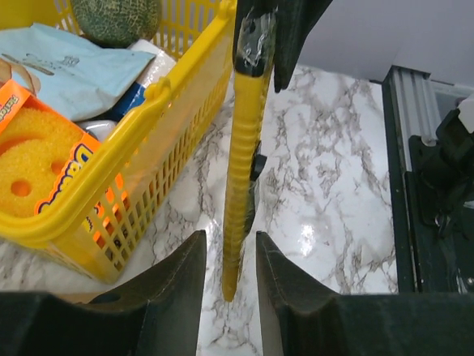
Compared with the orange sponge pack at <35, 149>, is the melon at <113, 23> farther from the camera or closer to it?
farther

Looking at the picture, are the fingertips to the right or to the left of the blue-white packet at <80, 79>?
right

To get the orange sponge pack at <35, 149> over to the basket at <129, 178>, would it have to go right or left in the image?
right

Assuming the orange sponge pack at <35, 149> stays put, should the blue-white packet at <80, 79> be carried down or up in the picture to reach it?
down

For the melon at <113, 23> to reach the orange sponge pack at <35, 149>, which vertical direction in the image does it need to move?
down

